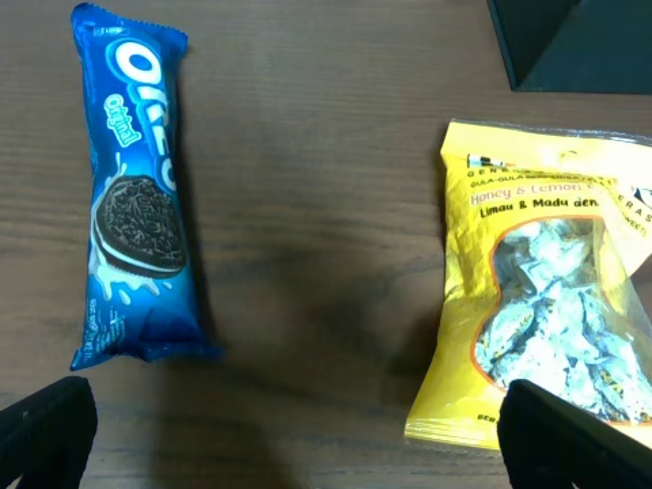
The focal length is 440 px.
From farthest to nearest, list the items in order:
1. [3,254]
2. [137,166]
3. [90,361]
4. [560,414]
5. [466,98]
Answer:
1. [466,98]
2. [3,254]
3. [137,166]
4. [90,361]
5. [560,414]

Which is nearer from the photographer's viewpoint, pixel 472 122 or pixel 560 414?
pixel 560 414

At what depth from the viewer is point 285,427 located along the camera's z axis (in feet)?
0.610

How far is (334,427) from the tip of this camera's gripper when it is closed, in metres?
0.104

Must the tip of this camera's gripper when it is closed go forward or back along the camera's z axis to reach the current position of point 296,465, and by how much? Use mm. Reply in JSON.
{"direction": "forward", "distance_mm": 86}

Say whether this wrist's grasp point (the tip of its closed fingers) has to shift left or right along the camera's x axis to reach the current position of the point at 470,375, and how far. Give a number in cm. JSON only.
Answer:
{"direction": "right", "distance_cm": 6.3}

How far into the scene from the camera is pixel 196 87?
250mm

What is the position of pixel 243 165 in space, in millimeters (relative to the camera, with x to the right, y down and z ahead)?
(-44, -42, 233)

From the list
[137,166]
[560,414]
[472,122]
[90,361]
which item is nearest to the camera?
[560,414]

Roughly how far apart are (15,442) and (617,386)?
0.189 m

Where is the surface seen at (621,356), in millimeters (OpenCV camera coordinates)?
(111, 42, 173)

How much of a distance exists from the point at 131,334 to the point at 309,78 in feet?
0.588

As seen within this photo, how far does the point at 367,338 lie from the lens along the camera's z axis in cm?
20.4

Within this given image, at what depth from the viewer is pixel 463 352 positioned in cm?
17.7

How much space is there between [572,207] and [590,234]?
0.013 metres

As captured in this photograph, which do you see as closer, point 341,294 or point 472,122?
point 341,294

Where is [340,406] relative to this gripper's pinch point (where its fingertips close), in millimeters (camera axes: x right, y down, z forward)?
(14, 36, 97)

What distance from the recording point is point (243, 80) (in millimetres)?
255

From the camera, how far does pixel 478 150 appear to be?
229 mm

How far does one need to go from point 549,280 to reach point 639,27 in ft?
0.491

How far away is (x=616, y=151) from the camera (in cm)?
21.7

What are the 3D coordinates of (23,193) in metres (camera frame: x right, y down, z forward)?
(-0.154, -0.026, 0.212)

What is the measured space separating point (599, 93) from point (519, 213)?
146 millimetres

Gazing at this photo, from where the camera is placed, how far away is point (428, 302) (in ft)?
0.704

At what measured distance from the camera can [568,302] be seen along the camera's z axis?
180 millimetres

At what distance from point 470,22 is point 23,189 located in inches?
11.25

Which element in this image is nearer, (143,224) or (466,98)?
(143,224)
